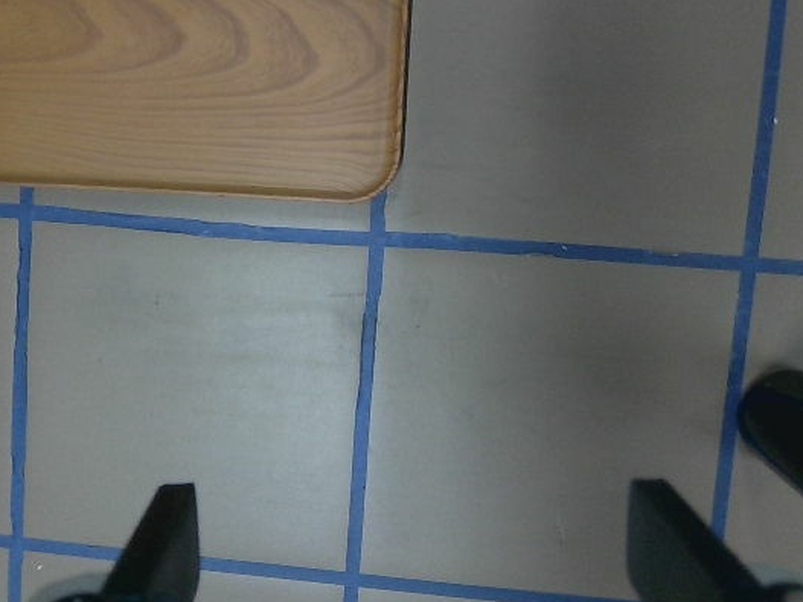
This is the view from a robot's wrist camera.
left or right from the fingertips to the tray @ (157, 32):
left
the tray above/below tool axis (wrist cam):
up by 16 cm
